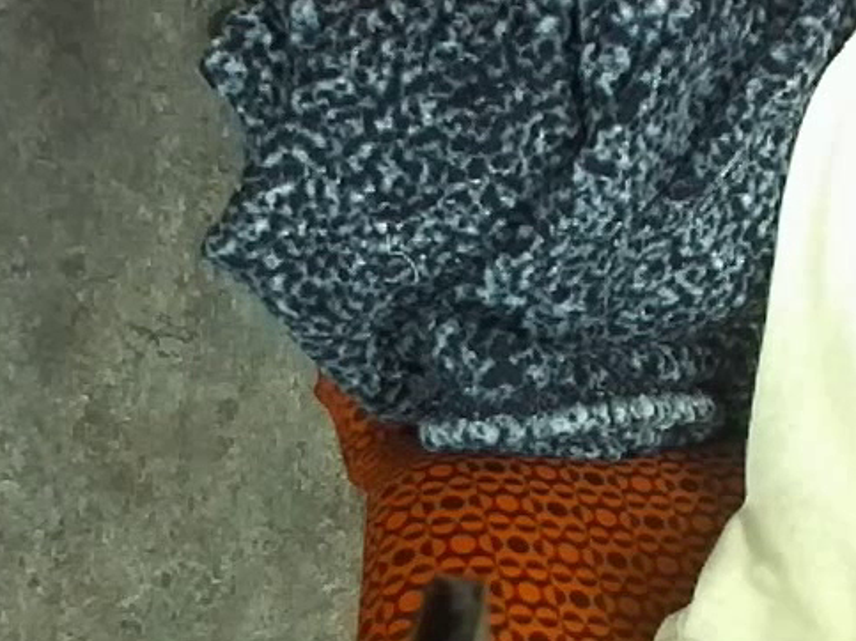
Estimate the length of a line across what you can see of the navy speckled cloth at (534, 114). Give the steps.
True span ≈ 30.8 cm
Endpoints: (232, 15), (779, 194)
Apparent span = √((779 − 232)² + (194 − 15)²) = 576 px
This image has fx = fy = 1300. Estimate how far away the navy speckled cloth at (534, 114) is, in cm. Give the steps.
Distance from the camera = focal length × true span ÷ apparent span = 1300 × 30.8 ÷ 576 = 69.5 cm
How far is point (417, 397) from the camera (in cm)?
69.1
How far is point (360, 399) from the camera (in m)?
0.73
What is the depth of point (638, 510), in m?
0.70
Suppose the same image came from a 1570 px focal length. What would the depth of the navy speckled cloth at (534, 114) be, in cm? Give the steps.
Distance from the camera = focal length × true span ÷ apparent span = 1570 × 30.8 ÷ 576 = 84.0 cm
